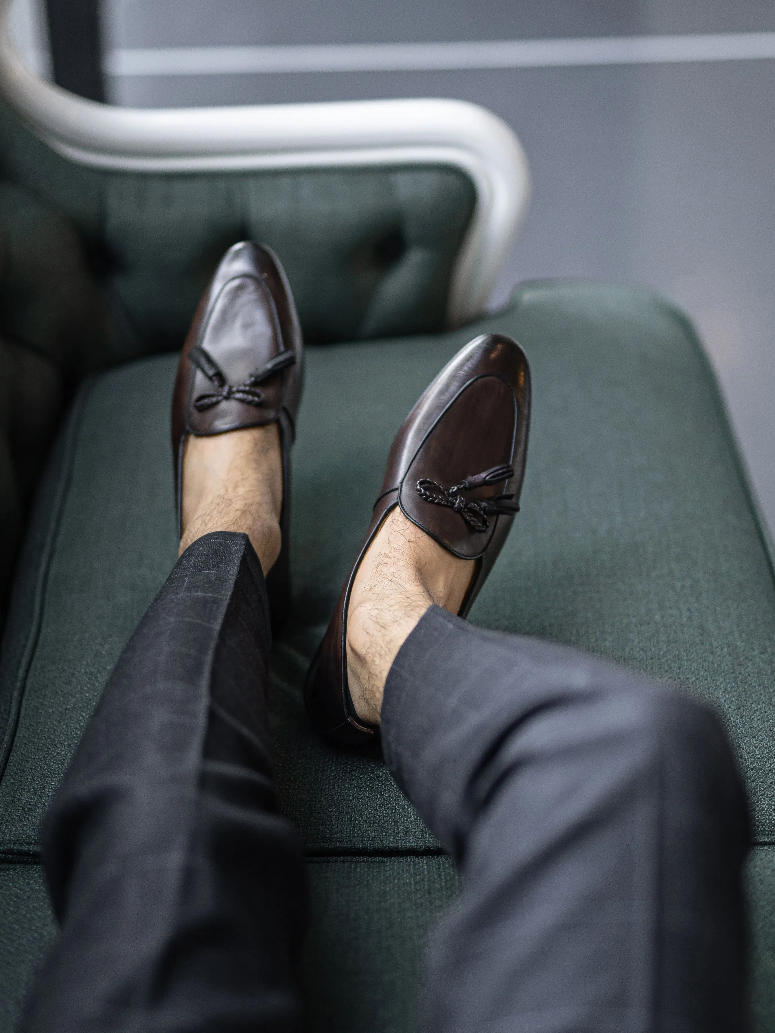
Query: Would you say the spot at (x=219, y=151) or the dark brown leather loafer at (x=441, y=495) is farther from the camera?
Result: The spot at (x=219, y=151).
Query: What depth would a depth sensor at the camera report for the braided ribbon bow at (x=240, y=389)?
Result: 35.1 inches.
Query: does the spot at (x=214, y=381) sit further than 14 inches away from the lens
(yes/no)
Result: Yes.
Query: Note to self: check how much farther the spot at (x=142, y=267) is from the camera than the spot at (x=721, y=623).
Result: 8.1 inches.
